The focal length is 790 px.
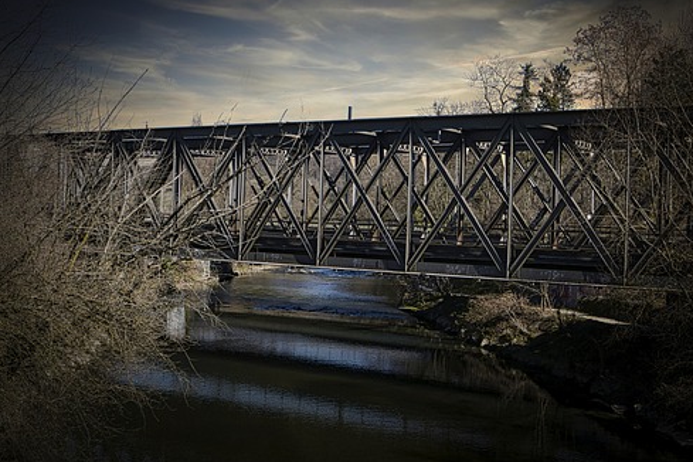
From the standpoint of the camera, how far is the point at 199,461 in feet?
49.1

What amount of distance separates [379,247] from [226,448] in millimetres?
10958

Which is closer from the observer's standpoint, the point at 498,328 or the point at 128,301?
the point at 128,301

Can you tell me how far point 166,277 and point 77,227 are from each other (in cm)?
365

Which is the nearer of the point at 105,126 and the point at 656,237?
the point at 105,126

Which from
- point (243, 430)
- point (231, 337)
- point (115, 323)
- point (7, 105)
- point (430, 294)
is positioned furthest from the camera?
point (430, 294)

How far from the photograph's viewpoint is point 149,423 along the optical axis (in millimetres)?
17034

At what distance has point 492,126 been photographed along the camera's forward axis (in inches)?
808

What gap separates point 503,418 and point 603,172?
16.8m

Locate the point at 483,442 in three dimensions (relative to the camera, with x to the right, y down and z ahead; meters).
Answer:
(2.91, 4.49, 16.88)

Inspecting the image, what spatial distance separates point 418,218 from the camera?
1706 inches

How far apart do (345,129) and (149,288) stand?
32.4 ft

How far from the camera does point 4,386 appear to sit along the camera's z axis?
11.2 metres

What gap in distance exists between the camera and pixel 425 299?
1431 inches

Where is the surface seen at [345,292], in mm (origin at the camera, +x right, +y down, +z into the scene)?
(-75, 3120, 40035)

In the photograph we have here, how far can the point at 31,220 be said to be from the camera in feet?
40.7

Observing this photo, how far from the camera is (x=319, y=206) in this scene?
22.3m

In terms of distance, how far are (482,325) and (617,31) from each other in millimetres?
15749

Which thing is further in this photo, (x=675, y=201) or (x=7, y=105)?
(x=675, y=201)

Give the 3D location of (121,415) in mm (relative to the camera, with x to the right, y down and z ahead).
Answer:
(-4870, 3995, 17085)

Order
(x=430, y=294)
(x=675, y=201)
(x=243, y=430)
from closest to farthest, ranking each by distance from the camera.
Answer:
(x=243, y=430) → (x=675, y=201) → (x=430, y=294)

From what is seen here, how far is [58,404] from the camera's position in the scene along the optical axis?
13.2m

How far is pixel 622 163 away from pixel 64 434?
19893mm
